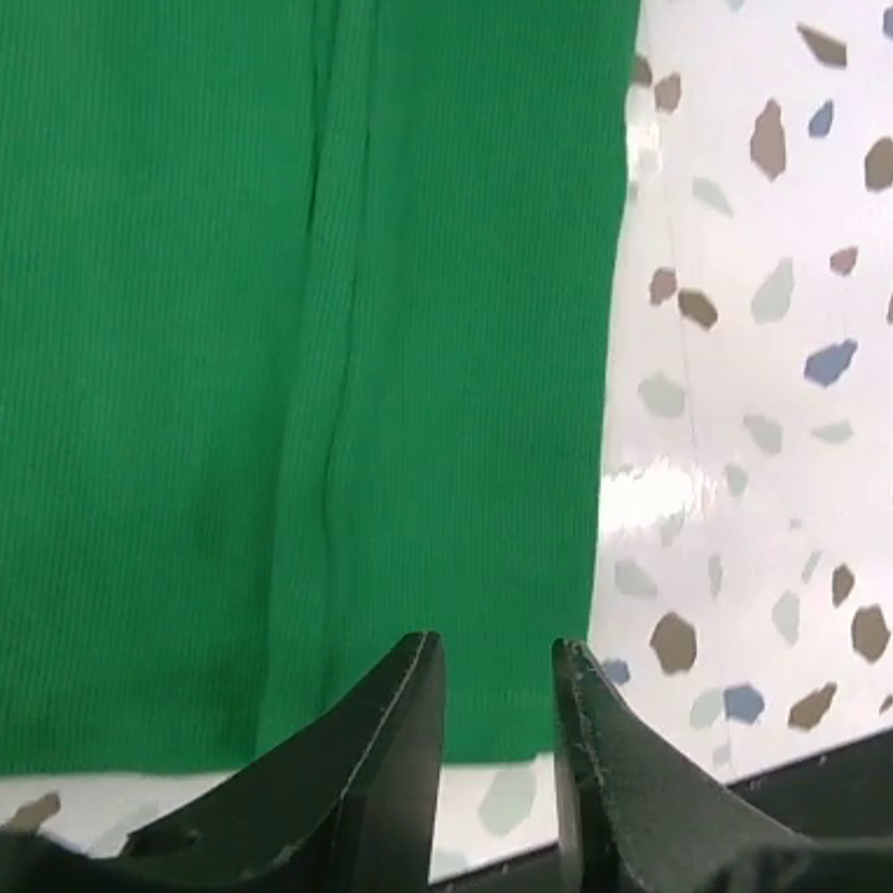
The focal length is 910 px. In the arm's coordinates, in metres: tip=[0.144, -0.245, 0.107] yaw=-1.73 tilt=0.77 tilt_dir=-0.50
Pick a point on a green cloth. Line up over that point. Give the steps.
Green cloth: at (199, 253)
Going straight down, the gripper lands at: (396, 560)
Gap right in the image ~ -0.045 m
Gap up in the image ~ 0.075 m
Image right, in the arm's axes = (cos(yaw), sin(yaw)) = (cos(-1.73), sin(-1.73)) = (-0.159, -0.987)
Image up, in the arm's axes = (-sin(yaw), cos(yaw)) = (0.987, -0.159)
Move = gap right * image right + gap up * image up = -0.045 * (-0.159, -0.987) + 0.075 * (0.987, -0.159) = (0.081, 0.032) m
New position = tip + move = (0.144, -0.245) + (0.081, 0.032) = (0.225, -0.213) m
Distance to move = sqrt(0.081**2 + 0.032**2) = 0.087 m
Lined up before moving (within 0.02 m)? 0.087 >= 0.02, so no
